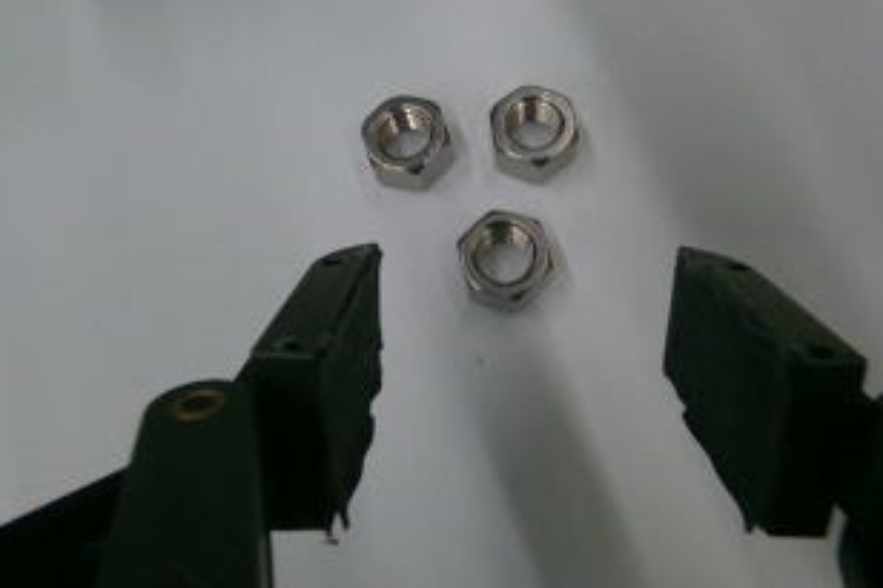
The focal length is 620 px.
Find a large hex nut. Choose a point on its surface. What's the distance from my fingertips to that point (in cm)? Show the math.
Where the fingertips would meet: pixel (512, 291), depth ≈ 11.2 cm
Large hex nut: pixel (503, 228), depth ≈ 15.6 cm
Forward = object depth - fingertip depth = 15.6 - 11.2 = 4.4 cm
Right of the fingertips ≈ 0.1 cm
Down from the fingertips ≈ -1.3 cm
Total distance = √(forward² + right² + down²) = √(4.4² + 0.1² + (-1.3)²) = 4.6 cm
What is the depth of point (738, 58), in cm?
17.1
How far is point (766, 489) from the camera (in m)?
0.073
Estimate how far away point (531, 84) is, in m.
0.172
